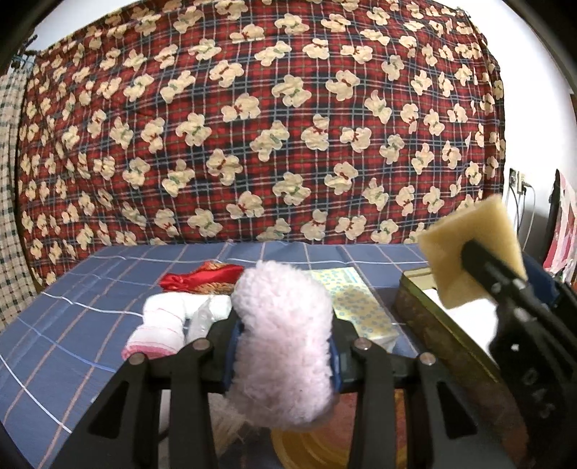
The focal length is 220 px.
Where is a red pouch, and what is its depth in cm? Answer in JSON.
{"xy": [202, 279], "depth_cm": 25.2}
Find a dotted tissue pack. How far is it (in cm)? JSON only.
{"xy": [360, 307], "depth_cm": 19.5}
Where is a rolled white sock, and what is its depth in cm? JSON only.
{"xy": [166, 321], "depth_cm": 18.0}
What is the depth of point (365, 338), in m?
0.079
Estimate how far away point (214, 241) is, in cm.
48.5
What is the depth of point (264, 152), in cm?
40.4
